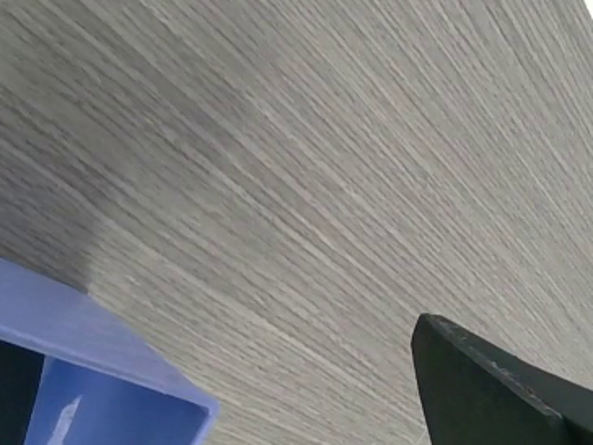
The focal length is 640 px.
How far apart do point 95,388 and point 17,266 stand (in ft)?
0.134

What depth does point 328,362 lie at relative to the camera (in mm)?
260

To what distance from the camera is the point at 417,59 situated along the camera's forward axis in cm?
24.7

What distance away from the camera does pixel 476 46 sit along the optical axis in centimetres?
26.4

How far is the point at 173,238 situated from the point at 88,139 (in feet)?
0.140

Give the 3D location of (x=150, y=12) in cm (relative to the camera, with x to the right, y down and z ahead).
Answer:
(-4.1, -6.0, 17.9)

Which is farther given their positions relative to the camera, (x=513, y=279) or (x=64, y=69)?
(x=513, y=279)

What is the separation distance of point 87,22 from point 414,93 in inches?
5.11

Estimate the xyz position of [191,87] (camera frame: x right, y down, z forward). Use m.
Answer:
(-0.032, -0.041, 0.193)

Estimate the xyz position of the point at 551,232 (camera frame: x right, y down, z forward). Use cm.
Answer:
(12.8, 0.5, 33.3)

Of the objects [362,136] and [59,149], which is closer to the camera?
[59,149]

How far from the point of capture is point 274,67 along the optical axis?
0.209 metres

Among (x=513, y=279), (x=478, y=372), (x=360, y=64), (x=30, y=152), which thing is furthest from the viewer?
(x=513, y=279)

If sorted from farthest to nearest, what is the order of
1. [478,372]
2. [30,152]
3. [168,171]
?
[168,171]
[30,152]
[478,372]

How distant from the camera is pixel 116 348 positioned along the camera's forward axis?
0.138 meters

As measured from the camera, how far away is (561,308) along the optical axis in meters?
0.359

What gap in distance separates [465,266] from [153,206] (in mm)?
160

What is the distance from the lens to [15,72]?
0.529 ft

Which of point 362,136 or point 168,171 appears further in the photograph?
point 362,136

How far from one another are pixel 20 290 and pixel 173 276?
6.9cm

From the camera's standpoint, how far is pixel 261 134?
21.2cm

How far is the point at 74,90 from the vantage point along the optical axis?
17.1cm

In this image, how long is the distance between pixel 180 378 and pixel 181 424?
0.40 inches
